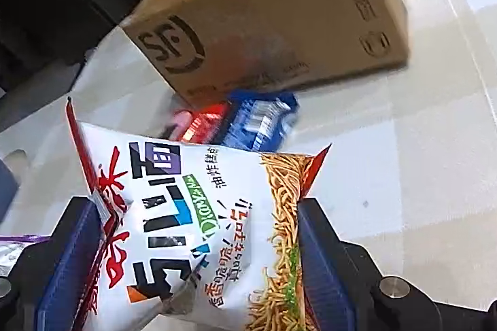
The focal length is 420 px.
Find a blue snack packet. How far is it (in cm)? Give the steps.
Position in the image: (259, 122)
Endpoints: (228, 114), (292, 125)
Size in the image = sqrt((292 - 228)^2 + (125 - 114)^2) = 65 px
True size ≈ 5.1 cm
Distance from the camera = focal length * true size / size in the image = 420 * 5.1 / 65 = 33.0 cm
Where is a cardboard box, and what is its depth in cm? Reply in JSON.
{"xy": [319, 9], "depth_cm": 27.4}
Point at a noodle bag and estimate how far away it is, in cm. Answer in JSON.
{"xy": [202, 236], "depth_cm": 10.2}
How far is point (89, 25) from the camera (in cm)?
249.5
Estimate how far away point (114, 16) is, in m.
2.44
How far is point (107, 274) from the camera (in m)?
0.10
